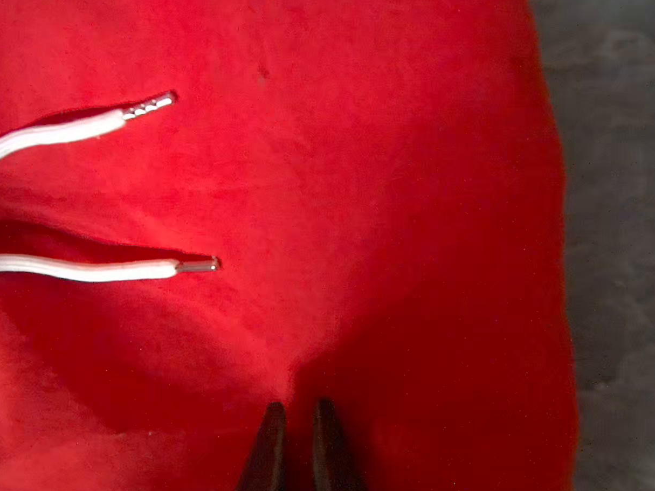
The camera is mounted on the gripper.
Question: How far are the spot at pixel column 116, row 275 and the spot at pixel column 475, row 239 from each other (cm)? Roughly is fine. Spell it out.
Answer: eleven centimetres

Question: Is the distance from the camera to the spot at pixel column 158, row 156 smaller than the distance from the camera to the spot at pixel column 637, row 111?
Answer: no

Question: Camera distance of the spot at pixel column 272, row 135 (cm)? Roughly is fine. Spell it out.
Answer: nine centimetres

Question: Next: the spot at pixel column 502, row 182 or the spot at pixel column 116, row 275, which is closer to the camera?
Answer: the spot at pixel column 502, row 182

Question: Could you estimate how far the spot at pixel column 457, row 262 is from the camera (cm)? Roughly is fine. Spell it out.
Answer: nine centimetres

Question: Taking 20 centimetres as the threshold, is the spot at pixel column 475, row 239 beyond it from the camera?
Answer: no

